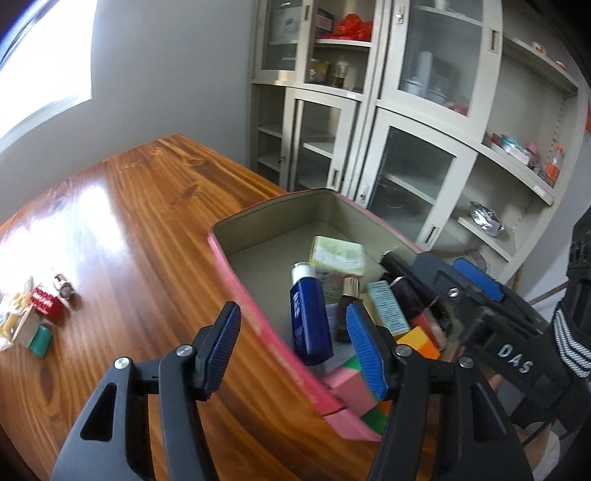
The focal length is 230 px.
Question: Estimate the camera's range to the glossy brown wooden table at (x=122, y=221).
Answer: 298 mm

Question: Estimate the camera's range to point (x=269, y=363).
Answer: 182 mm

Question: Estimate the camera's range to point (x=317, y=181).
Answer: 1300 mm

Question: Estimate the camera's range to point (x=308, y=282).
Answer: 181 mm

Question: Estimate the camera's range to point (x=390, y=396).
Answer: 59 mm

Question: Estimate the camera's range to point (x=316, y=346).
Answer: 140 mm

